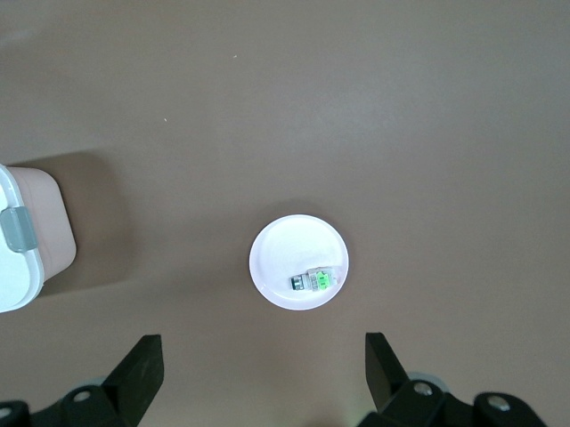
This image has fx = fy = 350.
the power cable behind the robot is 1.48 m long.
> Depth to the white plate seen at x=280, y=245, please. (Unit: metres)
0.648 m
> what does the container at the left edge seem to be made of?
looks like plastic
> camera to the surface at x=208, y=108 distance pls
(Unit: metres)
0.613 m
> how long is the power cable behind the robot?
the power cable is 1.48 m long.
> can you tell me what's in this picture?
a small item with a green label sits on a round white dish on a plain greyish-brown surface, with a pale lidded container at the left and two black gripper fingers at the bottom.
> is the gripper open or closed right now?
it's open, with a wide gap between the two black fingers.
